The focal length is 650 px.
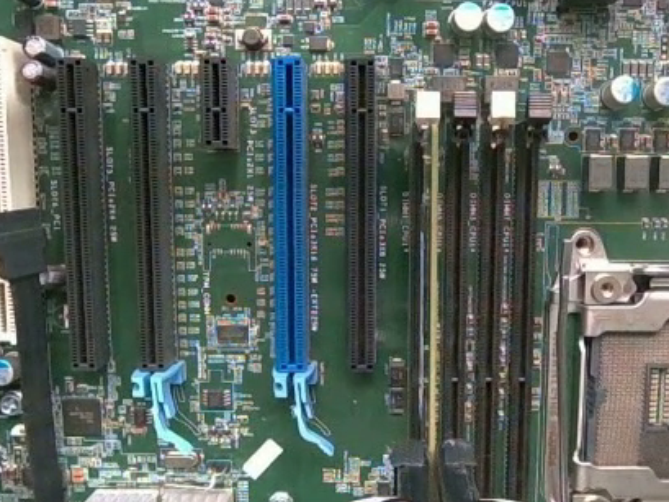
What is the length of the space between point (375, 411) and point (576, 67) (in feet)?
0.40

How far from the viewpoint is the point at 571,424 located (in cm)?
19.8

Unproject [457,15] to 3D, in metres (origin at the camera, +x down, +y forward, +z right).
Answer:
(-0.067, 0.182, 0.035)

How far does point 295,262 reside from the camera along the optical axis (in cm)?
19.4

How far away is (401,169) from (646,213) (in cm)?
7.7

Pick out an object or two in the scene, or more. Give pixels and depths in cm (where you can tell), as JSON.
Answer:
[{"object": "ram", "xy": [432, 296]}, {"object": "white latches", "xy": [429, 105], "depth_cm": 17.3}, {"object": "motherboard", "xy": [242, 278], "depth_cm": 20.2}]

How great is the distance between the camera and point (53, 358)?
20.9 cm

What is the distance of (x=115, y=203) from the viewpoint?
0.664 feet

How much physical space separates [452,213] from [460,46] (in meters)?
0.05

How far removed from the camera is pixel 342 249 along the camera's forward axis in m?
0.20

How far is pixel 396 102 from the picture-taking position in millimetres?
193

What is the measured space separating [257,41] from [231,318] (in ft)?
0.28

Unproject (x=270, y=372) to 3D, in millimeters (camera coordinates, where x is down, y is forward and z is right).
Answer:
(38, 205, -20)

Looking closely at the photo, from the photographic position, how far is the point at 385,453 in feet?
0.67

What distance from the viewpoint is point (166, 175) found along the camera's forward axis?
0.648 ft
